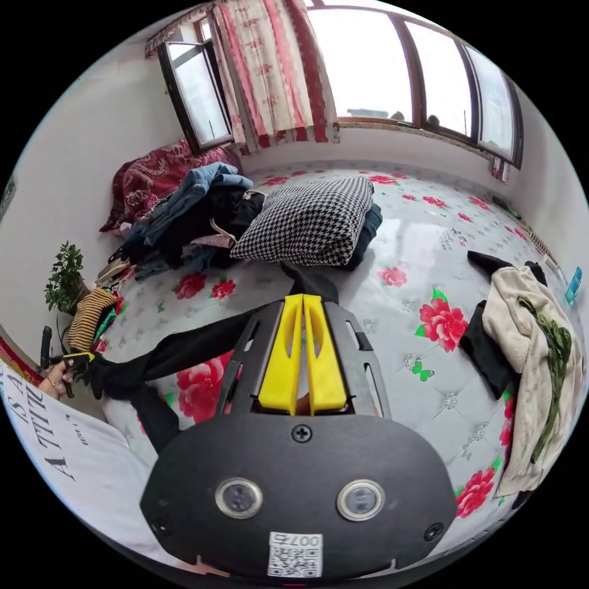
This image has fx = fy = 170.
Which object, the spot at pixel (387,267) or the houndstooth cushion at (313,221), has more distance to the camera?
the spot at pixel (387,267)
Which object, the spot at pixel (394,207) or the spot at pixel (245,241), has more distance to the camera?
the spot at pixel (394,207)
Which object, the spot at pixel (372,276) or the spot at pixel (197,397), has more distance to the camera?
the spot at pixel (372,276)
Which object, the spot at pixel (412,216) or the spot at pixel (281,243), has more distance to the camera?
the spot at pixel (412,216)
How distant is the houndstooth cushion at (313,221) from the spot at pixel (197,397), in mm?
415 millimetres
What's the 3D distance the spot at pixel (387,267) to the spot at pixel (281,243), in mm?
281 millimetres
